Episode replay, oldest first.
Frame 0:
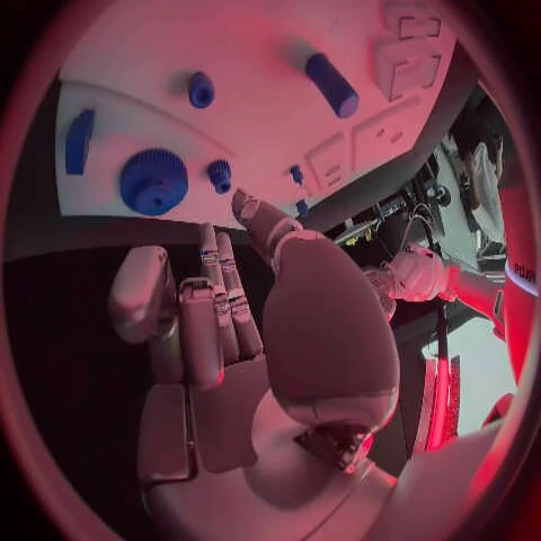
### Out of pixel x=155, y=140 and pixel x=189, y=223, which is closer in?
pixel x=155, y=140

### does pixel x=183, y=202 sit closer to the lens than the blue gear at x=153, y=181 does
no

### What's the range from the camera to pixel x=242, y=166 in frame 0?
around 5.9 inches

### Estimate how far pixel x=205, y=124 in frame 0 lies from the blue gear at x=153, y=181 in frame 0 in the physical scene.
around 2.1 inches

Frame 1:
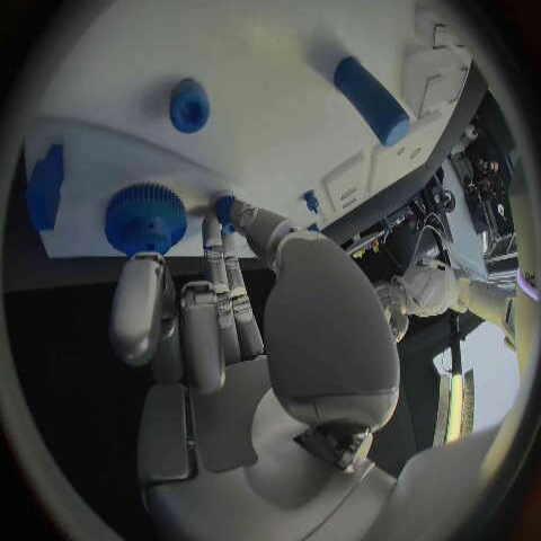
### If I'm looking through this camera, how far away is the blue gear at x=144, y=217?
around 2.9 inches

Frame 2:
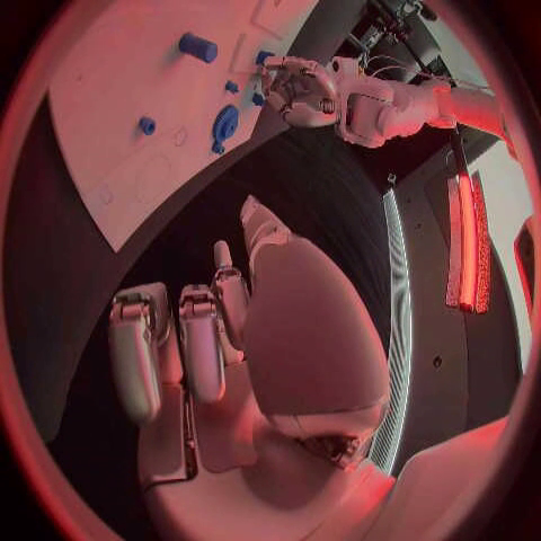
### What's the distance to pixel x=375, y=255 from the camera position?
around 51.5 inches

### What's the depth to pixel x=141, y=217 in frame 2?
around 7.4 inches

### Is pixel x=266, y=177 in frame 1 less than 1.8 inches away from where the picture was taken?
no

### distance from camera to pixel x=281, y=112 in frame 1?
around 2.5 inches

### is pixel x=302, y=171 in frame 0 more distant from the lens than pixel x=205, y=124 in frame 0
yes

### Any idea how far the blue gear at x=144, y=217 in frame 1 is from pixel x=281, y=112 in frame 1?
around 3.7 inches

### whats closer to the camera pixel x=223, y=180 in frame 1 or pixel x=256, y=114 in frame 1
pixel x=256, y=114 in frame 1

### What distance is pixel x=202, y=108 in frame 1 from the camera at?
around 1.4 inches

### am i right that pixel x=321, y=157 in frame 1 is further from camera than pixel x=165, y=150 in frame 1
yes

